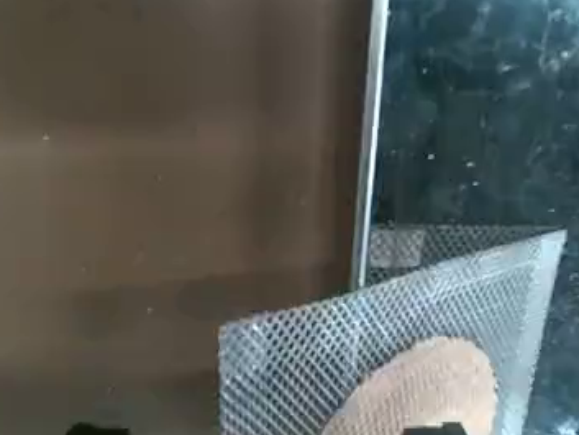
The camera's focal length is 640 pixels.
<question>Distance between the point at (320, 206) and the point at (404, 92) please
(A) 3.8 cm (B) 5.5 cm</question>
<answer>A</answer>
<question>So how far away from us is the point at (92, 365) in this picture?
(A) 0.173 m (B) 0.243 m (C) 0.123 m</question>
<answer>A</answer>
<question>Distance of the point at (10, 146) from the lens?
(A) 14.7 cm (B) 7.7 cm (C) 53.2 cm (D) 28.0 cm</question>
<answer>A</answer>
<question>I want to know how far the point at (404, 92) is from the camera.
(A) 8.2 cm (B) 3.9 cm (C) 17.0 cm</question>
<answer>C</answer>
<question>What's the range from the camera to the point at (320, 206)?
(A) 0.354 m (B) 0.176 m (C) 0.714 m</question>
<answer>B</answer>
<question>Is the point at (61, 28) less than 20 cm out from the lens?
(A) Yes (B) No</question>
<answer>A</answer>
